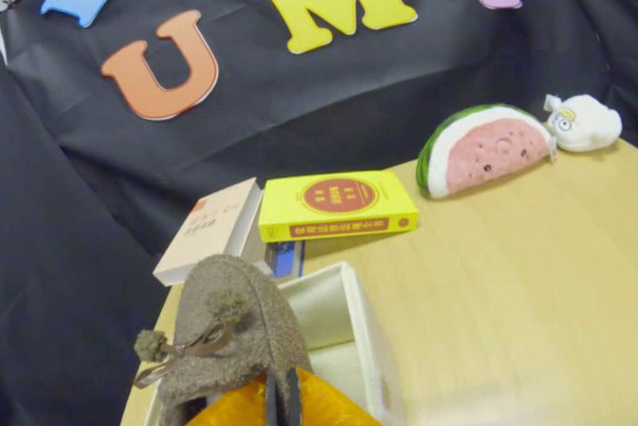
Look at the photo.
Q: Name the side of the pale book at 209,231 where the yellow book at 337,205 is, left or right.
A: right
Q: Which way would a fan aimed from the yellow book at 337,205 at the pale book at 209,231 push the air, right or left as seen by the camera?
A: left
